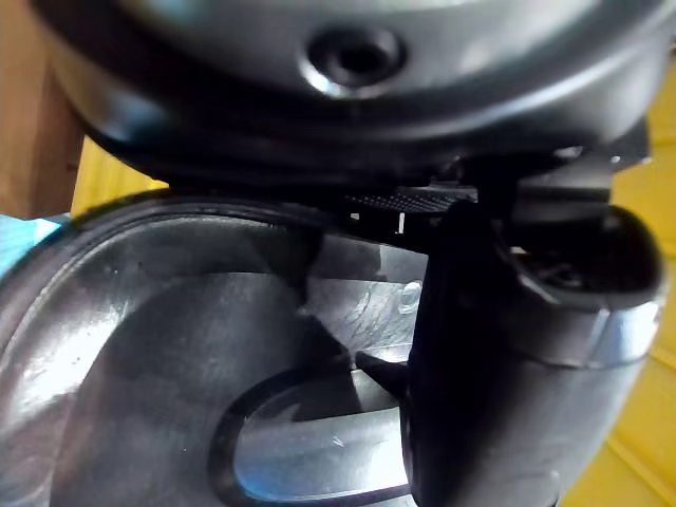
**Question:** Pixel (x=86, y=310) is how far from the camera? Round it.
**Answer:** approximately 7 cm

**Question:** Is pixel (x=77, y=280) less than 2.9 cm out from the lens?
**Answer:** no

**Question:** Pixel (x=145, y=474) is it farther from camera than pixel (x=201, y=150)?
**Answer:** yes

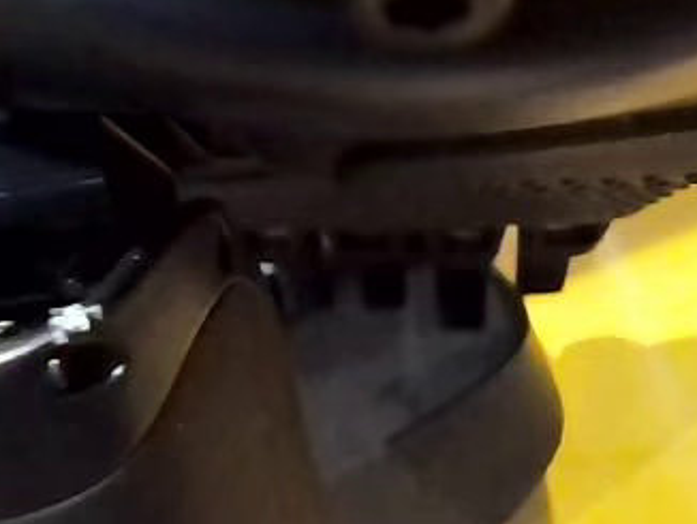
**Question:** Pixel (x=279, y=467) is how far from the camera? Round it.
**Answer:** approximately 7 cm

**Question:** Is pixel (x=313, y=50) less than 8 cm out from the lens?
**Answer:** yes

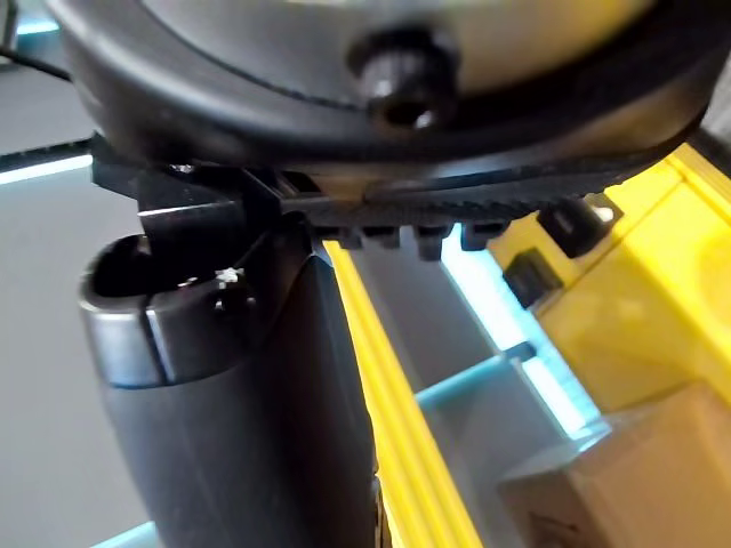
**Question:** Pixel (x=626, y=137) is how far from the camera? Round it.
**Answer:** approximately 6 cm

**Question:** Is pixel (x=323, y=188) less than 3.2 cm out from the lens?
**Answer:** no

